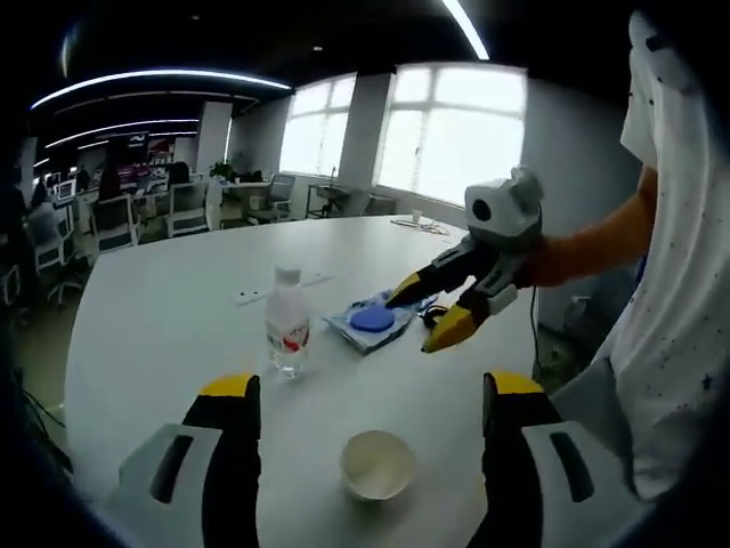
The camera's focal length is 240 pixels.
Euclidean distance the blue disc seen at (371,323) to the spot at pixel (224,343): 28.8 cm
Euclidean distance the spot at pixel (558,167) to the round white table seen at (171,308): 274.3 cm
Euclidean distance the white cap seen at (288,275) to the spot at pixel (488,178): 250.9 cm
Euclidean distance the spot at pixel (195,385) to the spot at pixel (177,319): 18.7 cm
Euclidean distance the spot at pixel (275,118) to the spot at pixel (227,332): 533.8 cm
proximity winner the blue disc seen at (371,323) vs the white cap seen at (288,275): the white cap
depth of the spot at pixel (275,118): 408.0 cm
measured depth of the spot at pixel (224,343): 34.9 cm
